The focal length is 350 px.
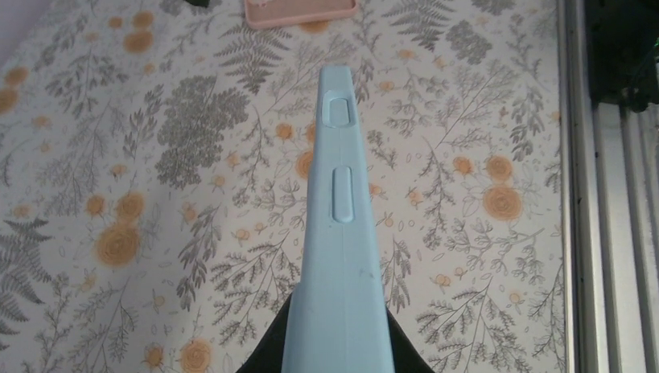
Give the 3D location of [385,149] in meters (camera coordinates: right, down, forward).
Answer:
(0.062, -0.041, 0.391)

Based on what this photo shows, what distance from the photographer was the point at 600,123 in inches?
15.64

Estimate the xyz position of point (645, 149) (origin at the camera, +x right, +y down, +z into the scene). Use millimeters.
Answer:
(347, -40, 380)

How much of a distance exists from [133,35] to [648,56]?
644 millimetres

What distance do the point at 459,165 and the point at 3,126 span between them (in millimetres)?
540

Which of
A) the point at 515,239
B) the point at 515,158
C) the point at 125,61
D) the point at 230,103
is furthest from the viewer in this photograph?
the point at 125,61

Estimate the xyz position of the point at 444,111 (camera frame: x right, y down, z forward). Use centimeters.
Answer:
(13.5, -8.8, 40.9)

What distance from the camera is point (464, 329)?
1.042 ft

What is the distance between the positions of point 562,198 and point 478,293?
0.14 meters

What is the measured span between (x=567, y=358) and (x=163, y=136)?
46.7 cm

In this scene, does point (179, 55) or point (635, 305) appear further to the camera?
point (179, 55)

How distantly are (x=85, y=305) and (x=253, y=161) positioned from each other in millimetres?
216

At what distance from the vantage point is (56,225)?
1.197 feet

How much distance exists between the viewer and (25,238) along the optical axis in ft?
1.18

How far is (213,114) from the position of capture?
41.5 centimetres

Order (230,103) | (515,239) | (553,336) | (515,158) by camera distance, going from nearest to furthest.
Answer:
(553,336)
(515,239)
(515,158)
(230,103)

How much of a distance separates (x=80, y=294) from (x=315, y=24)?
417 mm

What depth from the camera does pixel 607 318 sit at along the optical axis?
319 mm

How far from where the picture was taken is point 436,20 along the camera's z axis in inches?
18.32

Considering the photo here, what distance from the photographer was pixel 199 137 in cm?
40.3

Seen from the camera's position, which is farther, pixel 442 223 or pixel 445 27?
pixel 445 27

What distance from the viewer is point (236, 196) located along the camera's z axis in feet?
1.23

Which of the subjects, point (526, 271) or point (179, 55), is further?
point (179, 55)
